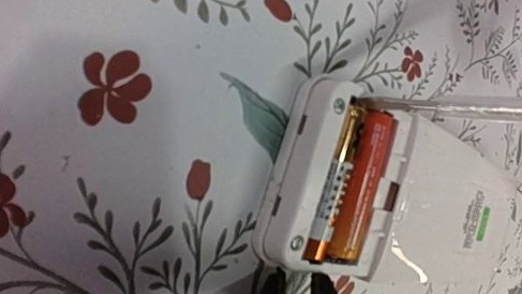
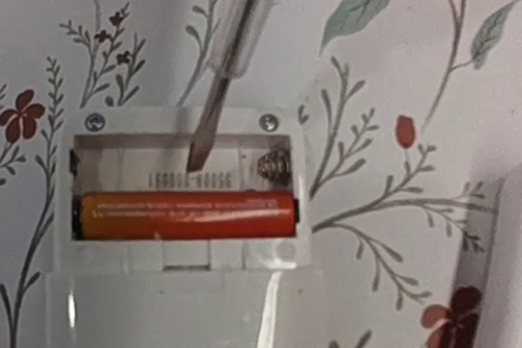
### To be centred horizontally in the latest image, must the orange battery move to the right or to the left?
right

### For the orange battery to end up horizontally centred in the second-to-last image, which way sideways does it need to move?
left

